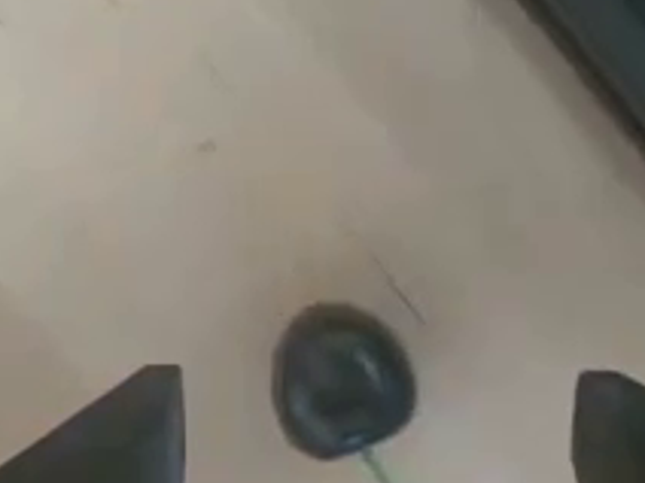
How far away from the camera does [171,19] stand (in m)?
0.167

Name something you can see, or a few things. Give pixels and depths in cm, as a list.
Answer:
- dark berry (345,378): 16.1 cm

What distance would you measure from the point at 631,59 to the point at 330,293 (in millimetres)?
62

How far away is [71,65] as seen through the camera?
6.60 inches

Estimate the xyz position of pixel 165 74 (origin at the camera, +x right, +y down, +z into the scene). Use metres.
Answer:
(-0.027, -0.028, 0.168)

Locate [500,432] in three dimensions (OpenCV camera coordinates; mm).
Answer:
(31, 34, 175)

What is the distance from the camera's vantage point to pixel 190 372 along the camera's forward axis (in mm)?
174

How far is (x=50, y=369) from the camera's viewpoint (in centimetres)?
17.3

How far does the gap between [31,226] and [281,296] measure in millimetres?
45

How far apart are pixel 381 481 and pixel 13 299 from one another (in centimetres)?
7.3

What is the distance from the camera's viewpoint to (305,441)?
16.3cm

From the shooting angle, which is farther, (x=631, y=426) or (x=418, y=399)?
(x=418, y=399)

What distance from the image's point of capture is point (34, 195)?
0.170 metres

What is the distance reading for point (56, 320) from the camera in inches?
6.79

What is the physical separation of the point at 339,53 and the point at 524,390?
0.220ft

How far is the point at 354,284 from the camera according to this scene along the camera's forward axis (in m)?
0.172

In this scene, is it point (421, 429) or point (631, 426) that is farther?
point (421, 429)
